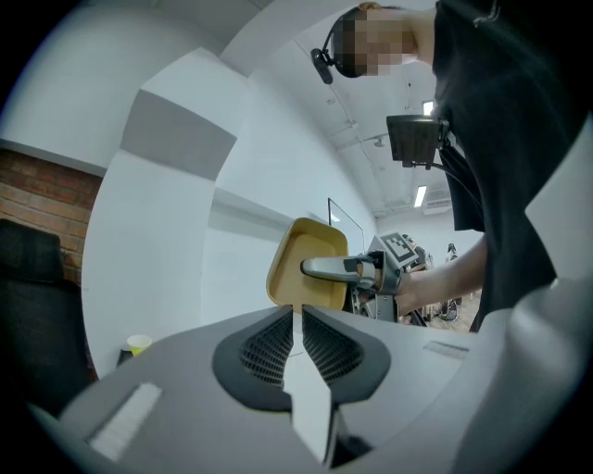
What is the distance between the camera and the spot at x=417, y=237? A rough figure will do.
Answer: about 3.9 m
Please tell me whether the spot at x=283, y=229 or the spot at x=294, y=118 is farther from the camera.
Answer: the spot at x=294, y=118
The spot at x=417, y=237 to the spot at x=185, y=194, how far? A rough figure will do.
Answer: about 5.8 m
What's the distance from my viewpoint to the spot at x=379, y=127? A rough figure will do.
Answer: about 1.7 m
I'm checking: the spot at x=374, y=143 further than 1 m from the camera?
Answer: yes
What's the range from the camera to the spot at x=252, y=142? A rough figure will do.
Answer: about 0.7 m
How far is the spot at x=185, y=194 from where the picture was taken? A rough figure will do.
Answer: about 0.4 m
